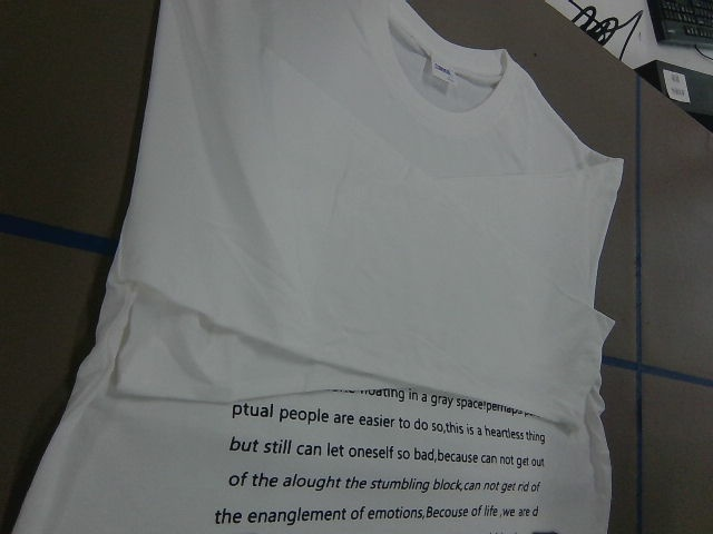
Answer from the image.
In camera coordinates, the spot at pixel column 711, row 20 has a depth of 111.0 cm.
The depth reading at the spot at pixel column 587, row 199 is 58.2 cm.
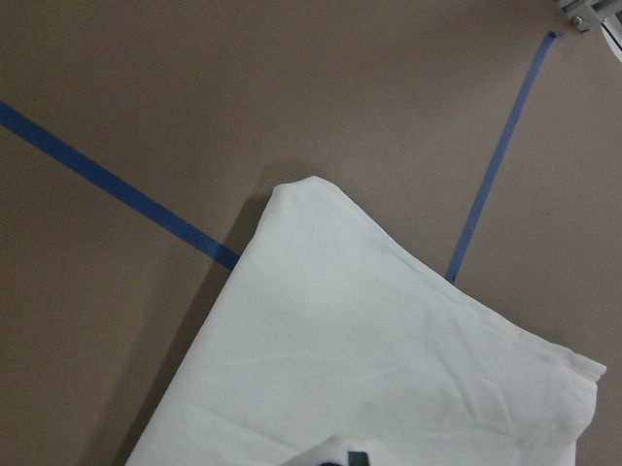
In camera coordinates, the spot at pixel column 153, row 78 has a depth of 26.2 cm.
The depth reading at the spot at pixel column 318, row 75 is 31.1 cm.
